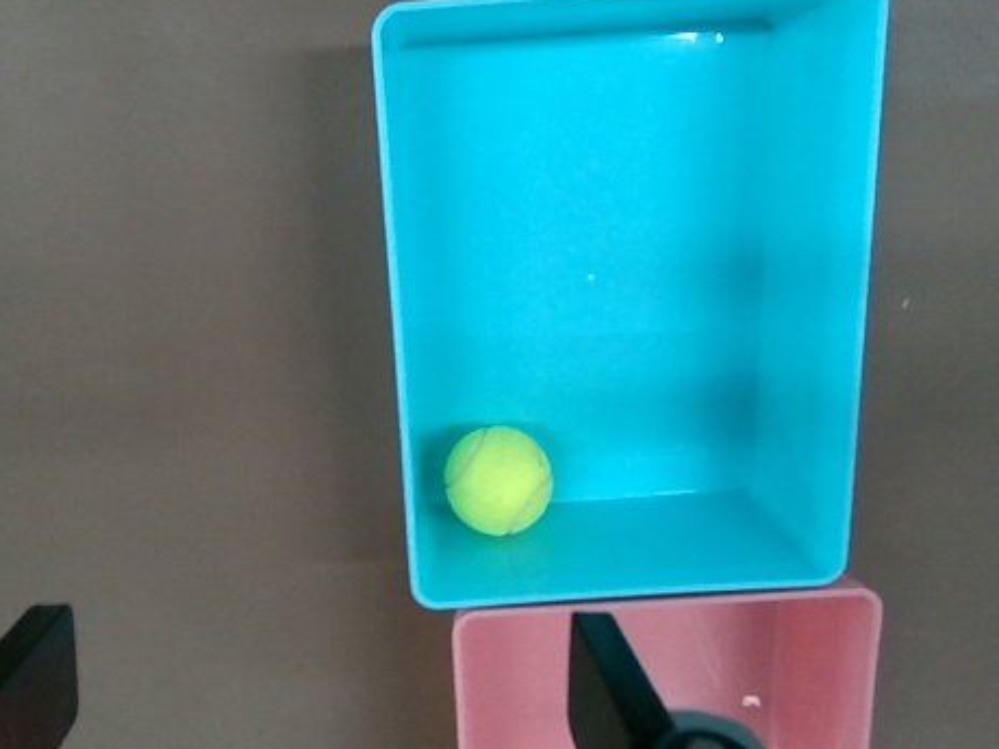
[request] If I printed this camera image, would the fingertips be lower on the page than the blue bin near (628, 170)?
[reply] yes
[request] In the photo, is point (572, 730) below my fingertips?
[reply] yes
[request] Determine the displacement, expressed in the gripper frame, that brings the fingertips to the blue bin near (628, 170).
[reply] 160 mm right / 112 mm up / 353 mm forward
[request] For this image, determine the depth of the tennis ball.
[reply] 495 mm
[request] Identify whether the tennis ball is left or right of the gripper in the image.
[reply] right
